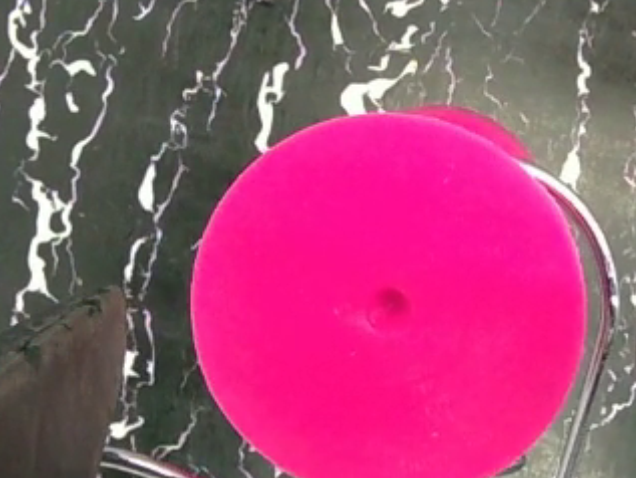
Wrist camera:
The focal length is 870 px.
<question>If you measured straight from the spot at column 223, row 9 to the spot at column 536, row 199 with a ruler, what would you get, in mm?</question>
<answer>370 millimetres.</answer>
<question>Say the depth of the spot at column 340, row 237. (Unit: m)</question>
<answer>0.169 metres.</answer>
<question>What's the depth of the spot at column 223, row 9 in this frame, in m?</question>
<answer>0.496 metres.</answer>
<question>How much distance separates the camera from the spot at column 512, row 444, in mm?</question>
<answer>162 millimetres.</answer>
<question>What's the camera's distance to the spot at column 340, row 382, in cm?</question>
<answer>16.9 centimetres.</answer>
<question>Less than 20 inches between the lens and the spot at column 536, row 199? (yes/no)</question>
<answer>Yes.</answer>
